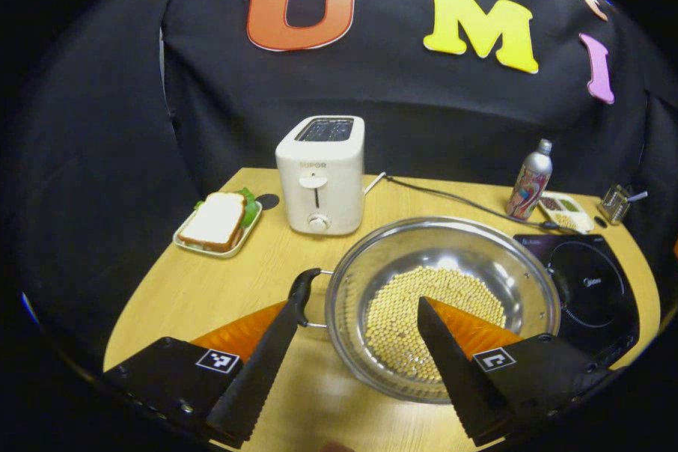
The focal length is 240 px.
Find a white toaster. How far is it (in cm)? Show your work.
Pixel: (321, 147)
Endpoints: (280, 175), (362, 175)
Size in pixels = 362 − 280 = 82 px
Actual size ≈ 11.3 cm
Distance = focal length × actual size / size in pixels = 240 × 11.3 / 82 = 33.1 cm
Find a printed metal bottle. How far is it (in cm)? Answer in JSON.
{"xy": [537, 164], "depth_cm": 33.9}
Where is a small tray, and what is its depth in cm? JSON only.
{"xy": [191, 246], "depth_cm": 31.0}
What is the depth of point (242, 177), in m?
0.523
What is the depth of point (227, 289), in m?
0.274
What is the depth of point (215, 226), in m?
0.329
